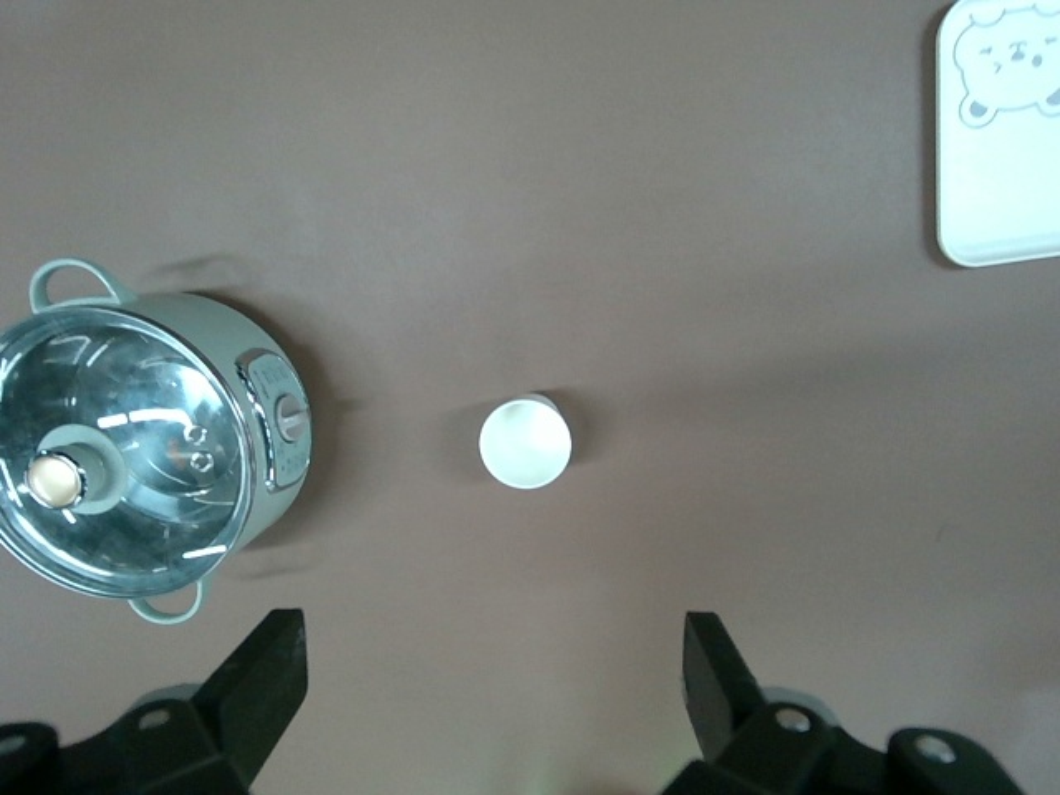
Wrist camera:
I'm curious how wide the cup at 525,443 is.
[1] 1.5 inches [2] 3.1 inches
[2] 3.1 inches
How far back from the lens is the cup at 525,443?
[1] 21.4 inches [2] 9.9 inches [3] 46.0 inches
[1] 21.4 inches
